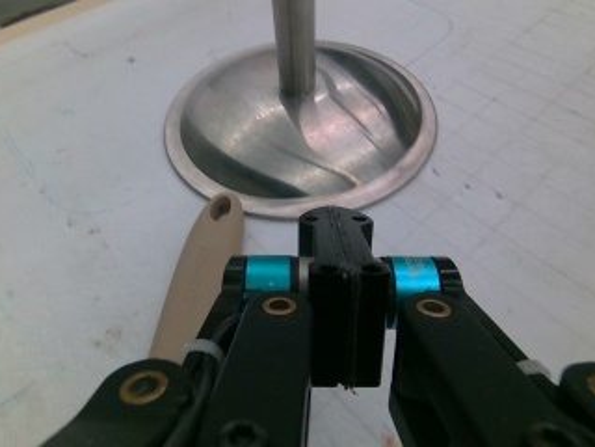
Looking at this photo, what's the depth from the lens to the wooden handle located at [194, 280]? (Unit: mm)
around 149 millimetres
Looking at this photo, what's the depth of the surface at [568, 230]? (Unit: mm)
around 174 millimetres
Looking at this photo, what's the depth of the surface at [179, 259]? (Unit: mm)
around 160 millimetres
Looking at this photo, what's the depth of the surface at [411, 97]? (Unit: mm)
around 228 millimetres
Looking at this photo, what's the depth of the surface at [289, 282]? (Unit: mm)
around 75 millimetres
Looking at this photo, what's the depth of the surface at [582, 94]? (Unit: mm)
around 227 millimetres
